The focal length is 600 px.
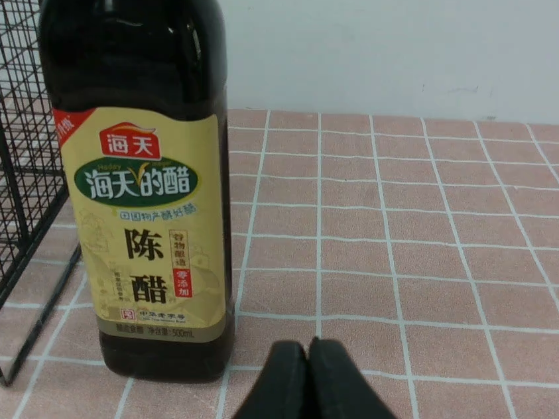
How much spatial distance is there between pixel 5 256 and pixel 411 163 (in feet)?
1.07

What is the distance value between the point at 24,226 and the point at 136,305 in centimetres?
10.8

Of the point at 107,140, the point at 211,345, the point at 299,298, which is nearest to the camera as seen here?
the point at 107,140

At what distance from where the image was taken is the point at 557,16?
0.53 metres

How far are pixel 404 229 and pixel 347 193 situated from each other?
60mm

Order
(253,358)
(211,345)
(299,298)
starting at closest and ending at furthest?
1. (211,345)
2. (253,358)
3. (299,298)

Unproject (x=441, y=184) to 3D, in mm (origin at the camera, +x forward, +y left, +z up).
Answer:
(491, -132, 20)

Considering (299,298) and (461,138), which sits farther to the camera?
(461,138)

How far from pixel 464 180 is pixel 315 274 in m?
0.18

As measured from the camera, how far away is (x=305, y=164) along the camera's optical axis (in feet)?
1.68

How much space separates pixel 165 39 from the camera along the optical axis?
0.21 m

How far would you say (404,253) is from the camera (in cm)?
41.8

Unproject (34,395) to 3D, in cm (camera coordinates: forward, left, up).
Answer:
(31.3, 12.8, -9.7)

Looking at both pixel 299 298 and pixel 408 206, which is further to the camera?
pixel 408 206

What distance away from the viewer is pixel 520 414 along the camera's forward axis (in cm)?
30.8

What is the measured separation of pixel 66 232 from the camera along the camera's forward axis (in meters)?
0.43

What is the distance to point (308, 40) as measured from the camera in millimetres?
559

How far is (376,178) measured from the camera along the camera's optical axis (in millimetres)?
497

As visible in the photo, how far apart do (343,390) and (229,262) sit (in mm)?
202

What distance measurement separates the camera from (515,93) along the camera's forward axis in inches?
22.46

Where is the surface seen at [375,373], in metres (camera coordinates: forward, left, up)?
(0.330, -0.053, -0.091)

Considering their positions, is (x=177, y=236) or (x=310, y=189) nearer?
(x=177, y=236)

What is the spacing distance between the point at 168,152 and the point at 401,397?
0.602ft
